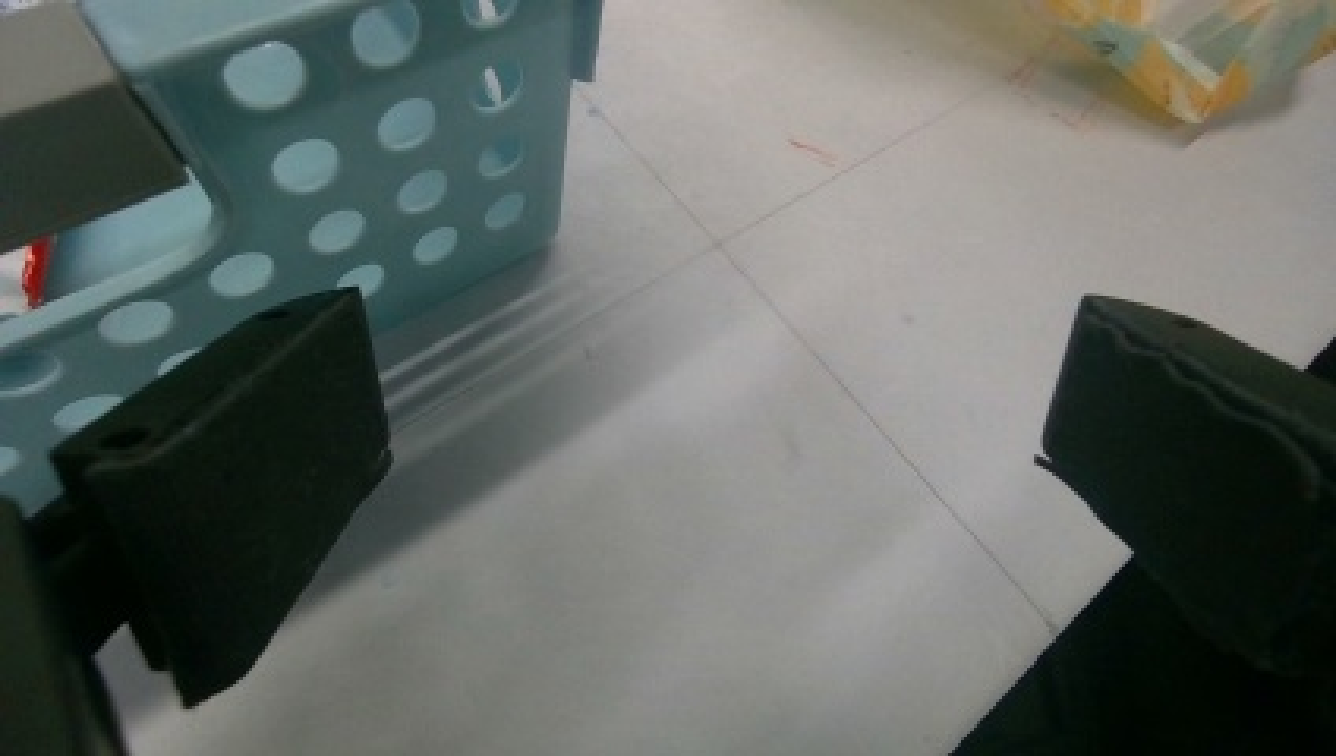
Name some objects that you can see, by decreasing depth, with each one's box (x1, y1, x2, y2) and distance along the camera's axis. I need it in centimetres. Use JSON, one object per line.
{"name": "red packet", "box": [22, 236, 54, 309], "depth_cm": 12.6}
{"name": "light blue plastic basket", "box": [0, 0, 602, 513], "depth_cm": 10.2}

